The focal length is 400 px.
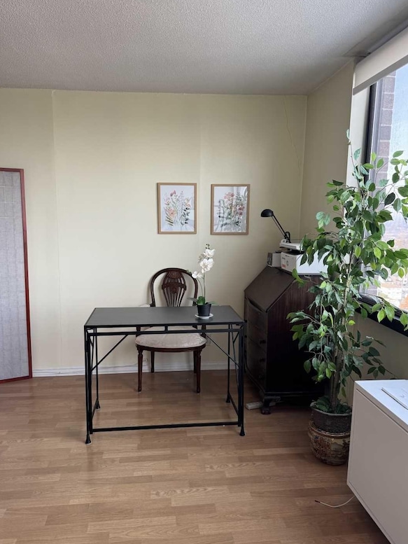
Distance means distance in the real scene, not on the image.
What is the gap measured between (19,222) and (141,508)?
2.58 metres

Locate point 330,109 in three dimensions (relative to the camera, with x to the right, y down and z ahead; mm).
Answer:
(1007, -1292, 3234)

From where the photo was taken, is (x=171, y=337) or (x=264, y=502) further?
(x=171, y=337)

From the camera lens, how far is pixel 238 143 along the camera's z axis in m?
3.75

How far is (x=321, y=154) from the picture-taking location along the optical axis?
340cm

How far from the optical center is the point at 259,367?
3.20m

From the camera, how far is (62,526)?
1.92 meters

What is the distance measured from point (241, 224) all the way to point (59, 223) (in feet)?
5.53

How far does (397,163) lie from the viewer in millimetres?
2031

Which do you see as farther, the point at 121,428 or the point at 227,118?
the point at 227,118

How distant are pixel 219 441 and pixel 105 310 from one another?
48.3 inches

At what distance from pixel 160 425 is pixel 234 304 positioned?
151cm

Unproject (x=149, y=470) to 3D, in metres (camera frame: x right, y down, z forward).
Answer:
(-0.32, 1.17, 2.36)

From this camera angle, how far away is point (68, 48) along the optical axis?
8.69 feet

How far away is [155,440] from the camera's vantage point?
2.69 metres

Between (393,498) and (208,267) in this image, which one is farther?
(208,267)

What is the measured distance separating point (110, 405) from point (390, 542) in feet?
6.97

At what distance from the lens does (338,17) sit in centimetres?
228

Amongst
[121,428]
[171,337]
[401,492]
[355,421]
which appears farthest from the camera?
[171,337]

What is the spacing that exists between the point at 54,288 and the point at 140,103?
6.07 feet

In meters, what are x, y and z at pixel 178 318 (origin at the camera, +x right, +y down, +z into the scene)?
(-0.18, 0.32, 2.77)

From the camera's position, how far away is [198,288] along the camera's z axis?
3.86 metres

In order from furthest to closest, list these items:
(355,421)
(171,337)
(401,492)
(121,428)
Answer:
1. (171,337)
2. (121,428)
3. (355,421)
4. (401,492)
